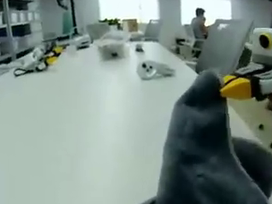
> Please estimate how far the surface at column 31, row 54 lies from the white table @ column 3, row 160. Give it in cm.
Approximately 69.0 cm.
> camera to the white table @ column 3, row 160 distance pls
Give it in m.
About 0.248 m.
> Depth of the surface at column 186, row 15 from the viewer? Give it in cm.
About 521.3 cm from the camera.
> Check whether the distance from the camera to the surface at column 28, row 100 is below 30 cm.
No
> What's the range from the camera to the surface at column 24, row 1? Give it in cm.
The depth is 317.8 cm.
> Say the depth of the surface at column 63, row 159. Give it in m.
I'd say 0.260 m.
